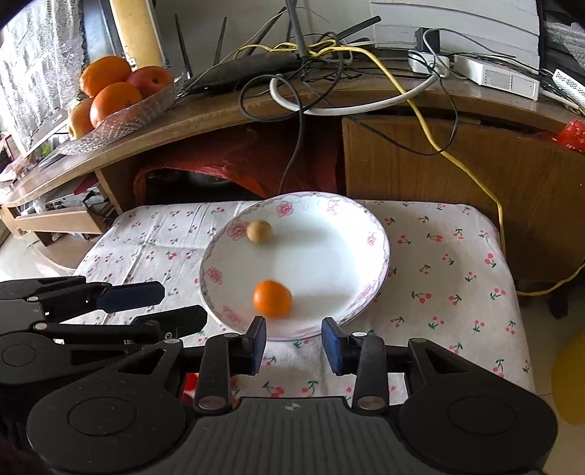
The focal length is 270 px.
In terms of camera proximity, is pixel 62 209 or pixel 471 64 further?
pixel 62 209

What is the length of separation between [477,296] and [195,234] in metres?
0.312

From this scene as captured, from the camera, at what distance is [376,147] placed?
0.255m

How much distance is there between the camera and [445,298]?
0.204 metres

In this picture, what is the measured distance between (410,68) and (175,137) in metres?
0.350

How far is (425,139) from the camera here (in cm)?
22.8

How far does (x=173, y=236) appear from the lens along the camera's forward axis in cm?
32.7

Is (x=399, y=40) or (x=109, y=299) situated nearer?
(x=109, y=299)

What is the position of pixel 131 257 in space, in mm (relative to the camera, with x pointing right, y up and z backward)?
(-216, 0, -315)

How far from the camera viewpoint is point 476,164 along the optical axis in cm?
22.5

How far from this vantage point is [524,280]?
0.962 feet

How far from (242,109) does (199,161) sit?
6.54 inches

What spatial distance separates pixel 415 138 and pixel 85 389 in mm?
295

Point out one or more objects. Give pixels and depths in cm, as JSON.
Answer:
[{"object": "brown fruit", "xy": [259, 231], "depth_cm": 27.9}, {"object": "floral bowl", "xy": [366, 234], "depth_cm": 24.4}, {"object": "orange", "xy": [272, 298], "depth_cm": 21.4}]

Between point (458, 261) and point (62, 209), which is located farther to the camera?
point (62, 209)

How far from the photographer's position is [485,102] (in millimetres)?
185

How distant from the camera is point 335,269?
0.800ft

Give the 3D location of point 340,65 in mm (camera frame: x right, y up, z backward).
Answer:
(49, 202, -232)
